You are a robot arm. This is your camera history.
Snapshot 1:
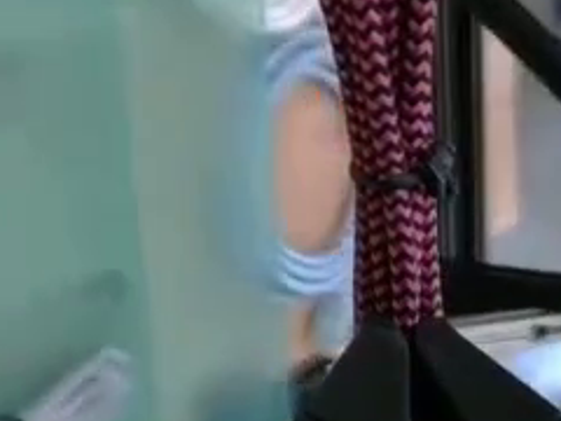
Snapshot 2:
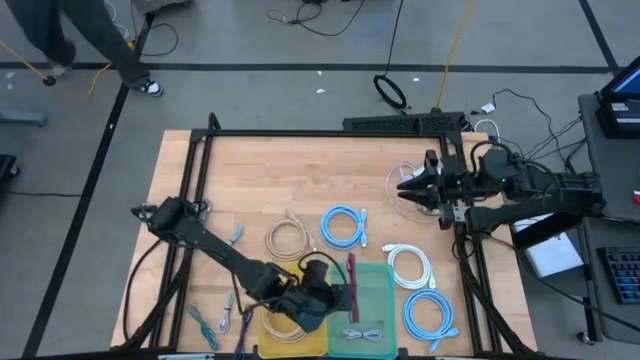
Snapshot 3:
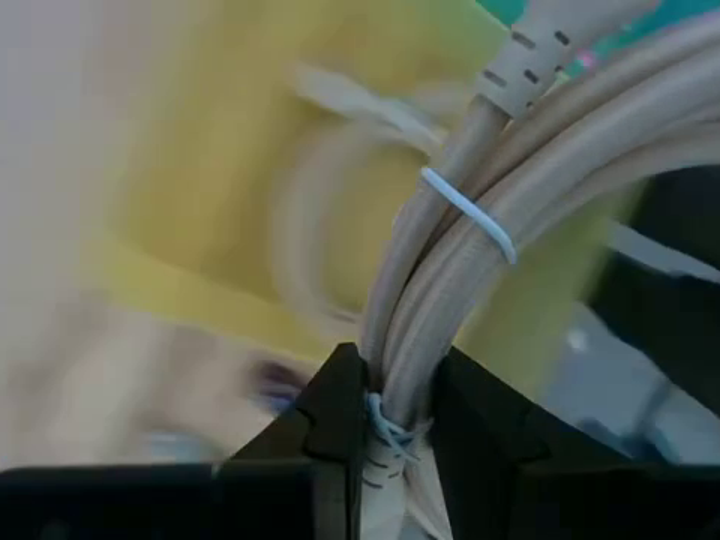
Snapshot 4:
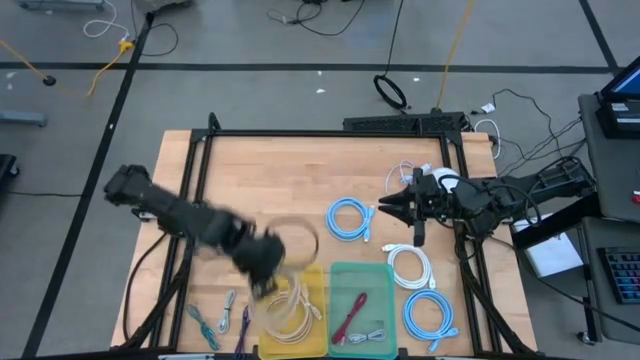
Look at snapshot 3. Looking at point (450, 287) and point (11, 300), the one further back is point (11, 300).
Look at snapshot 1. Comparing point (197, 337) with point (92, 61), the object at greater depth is point (197, 337).
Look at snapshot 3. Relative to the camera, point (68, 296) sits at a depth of 9.5 inches.
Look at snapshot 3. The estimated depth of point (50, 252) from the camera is 9.2 inches.
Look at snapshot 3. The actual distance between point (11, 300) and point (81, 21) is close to 5.4 inches.
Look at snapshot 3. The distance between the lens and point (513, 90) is 2.8 inches.
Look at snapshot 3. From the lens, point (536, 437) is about 2.6 inches away.
